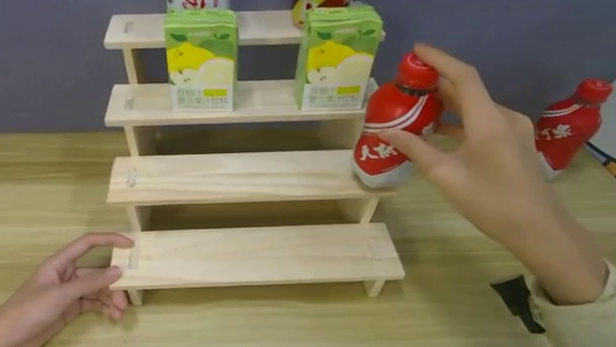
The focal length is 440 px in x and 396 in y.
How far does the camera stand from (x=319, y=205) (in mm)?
616

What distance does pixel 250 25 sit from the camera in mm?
465

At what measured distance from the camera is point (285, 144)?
25.44 inches

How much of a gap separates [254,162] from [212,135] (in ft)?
0.61

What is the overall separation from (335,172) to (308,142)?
0.18 meters

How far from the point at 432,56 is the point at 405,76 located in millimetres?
24

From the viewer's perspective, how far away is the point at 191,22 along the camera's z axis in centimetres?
36.1

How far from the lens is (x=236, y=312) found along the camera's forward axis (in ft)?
1.56

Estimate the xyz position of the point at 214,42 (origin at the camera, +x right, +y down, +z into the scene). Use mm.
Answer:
(-81, -129, 377)

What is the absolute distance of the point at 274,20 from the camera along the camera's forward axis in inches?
19.14

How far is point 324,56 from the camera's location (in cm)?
41.2

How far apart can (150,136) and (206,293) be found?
26.6 centimetres

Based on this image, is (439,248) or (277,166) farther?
(439,248)

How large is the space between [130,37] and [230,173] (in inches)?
7.48

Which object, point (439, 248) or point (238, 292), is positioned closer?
point (238, 292)

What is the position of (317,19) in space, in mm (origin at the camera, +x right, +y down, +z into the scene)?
(9, -153, 390)

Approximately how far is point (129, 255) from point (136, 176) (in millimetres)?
89

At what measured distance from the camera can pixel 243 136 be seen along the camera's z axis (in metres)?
0.64

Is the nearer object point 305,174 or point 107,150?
point 305,174

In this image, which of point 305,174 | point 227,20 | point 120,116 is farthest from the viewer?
point 305,174

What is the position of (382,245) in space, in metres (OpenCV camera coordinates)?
(0.075, 0.083, 0.502)

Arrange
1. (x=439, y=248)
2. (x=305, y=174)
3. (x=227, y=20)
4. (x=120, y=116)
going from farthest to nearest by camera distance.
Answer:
1. (x=439, y=248)
2. (x=305, y=174)
3. (x=120, y=116)
4. (x=227, y=20)

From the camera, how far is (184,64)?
388 millimetres
